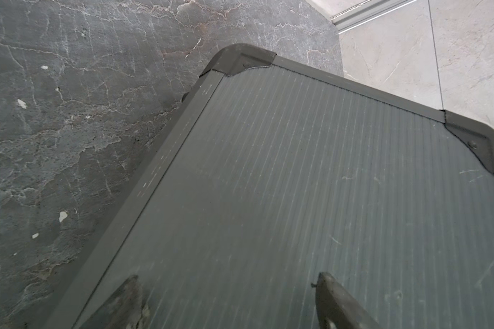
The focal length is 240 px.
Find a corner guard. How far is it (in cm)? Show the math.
Location: (240, 56)
Edges: (205, 66), (268, 50)
Apparent span = sqrt((268 - 205)**2 + (66 - 50)**2) = 65 px
Physical span ~ 4.8 cm
Distance from the camera = focal length * physical span / apparent span = 240 * 4.8 / 65 = 17.7 cm
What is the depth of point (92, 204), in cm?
16.7
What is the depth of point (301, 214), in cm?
12.0
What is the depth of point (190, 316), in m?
0.094
